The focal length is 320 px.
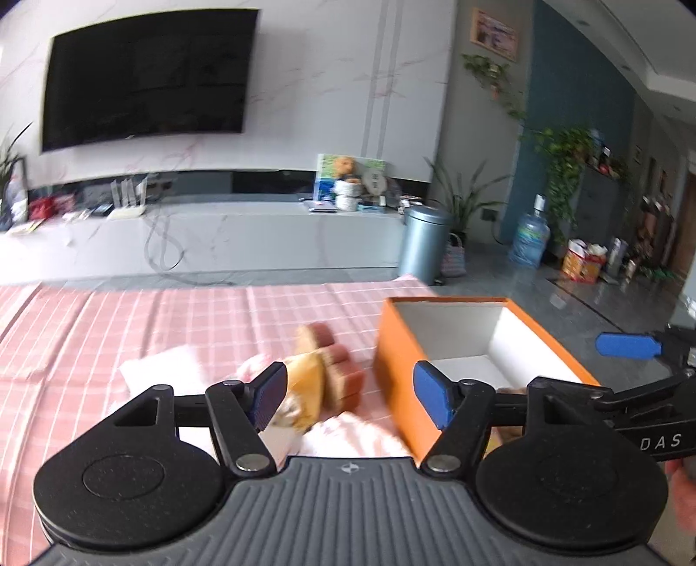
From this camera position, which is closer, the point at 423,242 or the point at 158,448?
the point at 158,448

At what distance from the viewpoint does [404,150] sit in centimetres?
185.4

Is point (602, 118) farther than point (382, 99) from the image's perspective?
Yes

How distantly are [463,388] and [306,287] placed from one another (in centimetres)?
58.0

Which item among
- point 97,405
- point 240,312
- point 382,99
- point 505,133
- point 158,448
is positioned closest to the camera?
point 158,448

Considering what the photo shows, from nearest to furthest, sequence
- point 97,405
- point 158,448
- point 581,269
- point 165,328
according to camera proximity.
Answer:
1. point 158,448
2. point 97,405
3. point 165,328
4. point 581,269

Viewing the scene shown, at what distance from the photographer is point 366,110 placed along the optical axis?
166.3cm

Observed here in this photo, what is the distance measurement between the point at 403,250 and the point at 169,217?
122.4cm

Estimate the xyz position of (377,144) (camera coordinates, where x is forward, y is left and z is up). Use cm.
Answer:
(178.4, -16.1, 86.2)

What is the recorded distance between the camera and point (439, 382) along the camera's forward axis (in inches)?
4.33

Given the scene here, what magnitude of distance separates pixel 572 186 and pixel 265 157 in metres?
2.332

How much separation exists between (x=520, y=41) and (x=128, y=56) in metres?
2.573

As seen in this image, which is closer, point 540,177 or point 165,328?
point 165,328

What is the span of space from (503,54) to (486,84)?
33.1 cm

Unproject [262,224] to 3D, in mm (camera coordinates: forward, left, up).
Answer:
(1535, 430, 328)

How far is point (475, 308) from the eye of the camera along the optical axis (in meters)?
0.463

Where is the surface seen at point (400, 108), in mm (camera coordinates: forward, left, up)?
(1711, -301, 1087)

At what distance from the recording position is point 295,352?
0.479m

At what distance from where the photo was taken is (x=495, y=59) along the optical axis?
1.700 m

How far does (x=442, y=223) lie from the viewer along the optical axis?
160.5 cm

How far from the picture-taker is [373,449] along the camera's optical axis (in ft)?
1.020

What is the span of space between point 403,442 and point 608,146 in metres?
3.738

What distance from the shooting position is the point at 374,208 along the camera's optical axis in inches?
71.03
